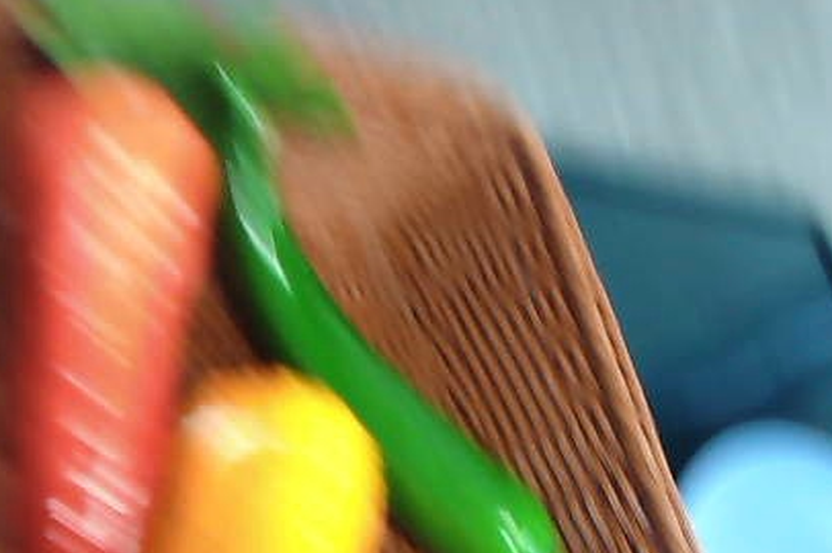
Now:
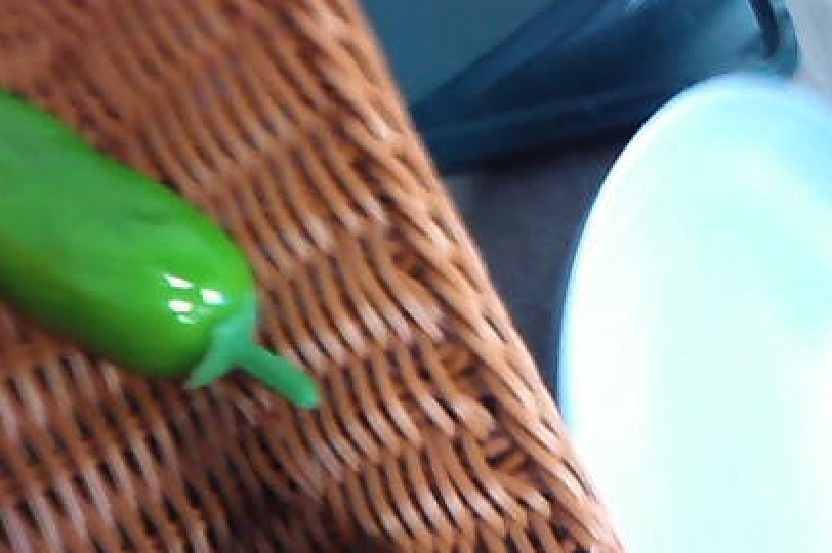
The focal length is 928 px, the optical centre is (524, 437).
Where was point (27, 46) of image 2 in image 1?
[420, 367]
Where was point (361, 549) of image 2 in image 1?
out of view
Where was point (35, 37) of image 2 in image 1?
[425, 363]
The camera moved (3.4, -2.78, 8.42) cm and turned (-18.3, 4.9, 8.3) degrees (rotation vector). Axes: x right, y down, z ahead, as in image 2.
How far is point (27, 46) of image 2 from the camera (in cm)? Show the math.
Match in image 1: (420, 367)
Lens distortion: small
Corrected for the turn = (420, 367) rotated by (18.3, -4.9, -8.3) degrees = (294, 72)
Disparity in x = 294 - 27 = 267 px
Pixels from centre = 294 - 524 = -230 px
Depth = (focal length * move right - pixels from centre * move ahead) / disparity = (928 * 3.4 - (-230) * 8.42) / 267 = (3155.2 - (-1936.6)) / 267 = 5091.8 / 267 = 19.1 cm
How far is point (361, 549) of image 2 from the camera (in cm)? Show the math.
Match in image 1: out of view, so can't triangulate
Depth ≈ 20.0 cm
